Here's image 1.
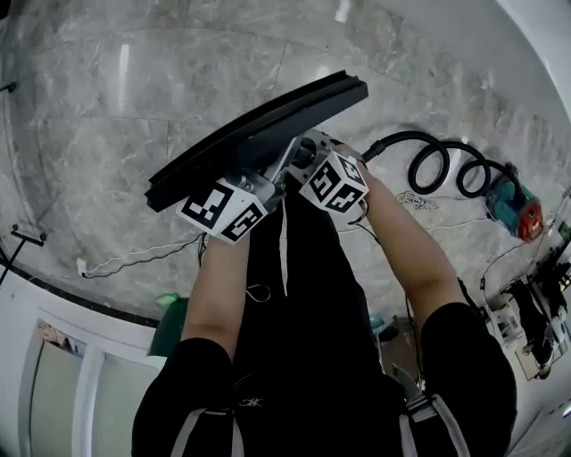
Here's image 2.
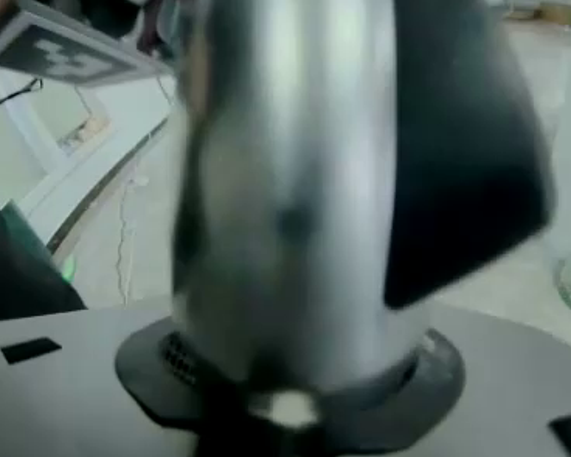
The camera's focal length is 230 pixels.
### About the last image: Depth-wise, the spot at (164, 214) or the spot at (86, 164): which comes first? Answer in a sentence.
That's the spot at (164, 214).

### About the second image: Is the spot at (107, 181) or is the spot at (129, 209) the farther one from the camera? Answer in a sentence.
It's the spot at (107, 181).

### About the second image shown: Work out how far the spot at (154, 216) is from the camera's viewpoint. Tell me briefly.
Close to 4.2 ft.

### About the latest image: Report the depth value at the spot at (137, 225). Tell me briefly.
Close to 4.2 ft.

